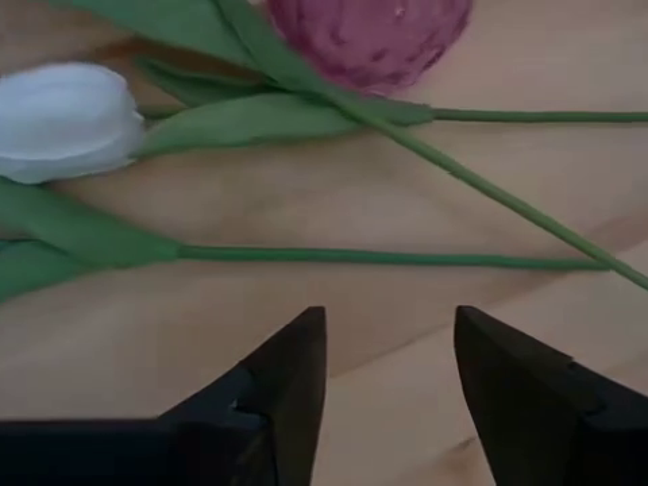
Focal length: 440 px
Would the jaws have to travel up or down in the wrist-cam image to be aimed directly at the white tulip seen at (54, 122)?
a: up b: down
Answer: a
Exercise: find the lateral displacement from the fingertips to the white tulip seen at (54, 122).
a: 9.4 cm to the right b: 9.4 cm to the left
Answer: b
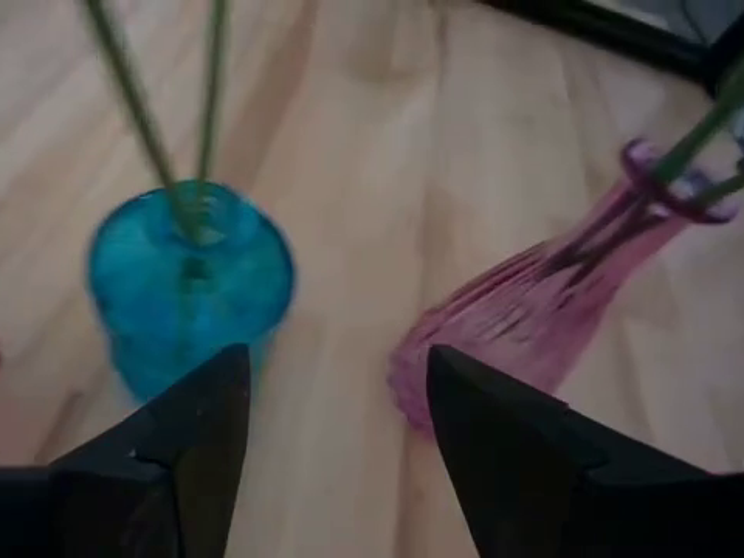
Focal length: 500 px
Exercise: find the lateral displacement from the fingertips to the blue vase seen at (192, 295).
a: 4.4 cm to the left b: 4.4 cm to the right
Answer: a
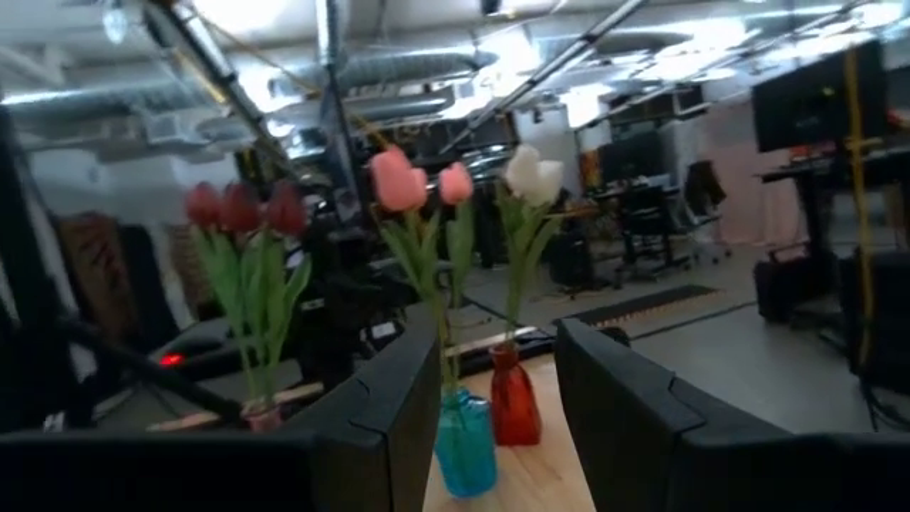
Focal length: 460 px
Exercise: find the lateral displacement from the fingertips to the blue vase seen at (467, 441).
Answer: 0.4 cm to the left
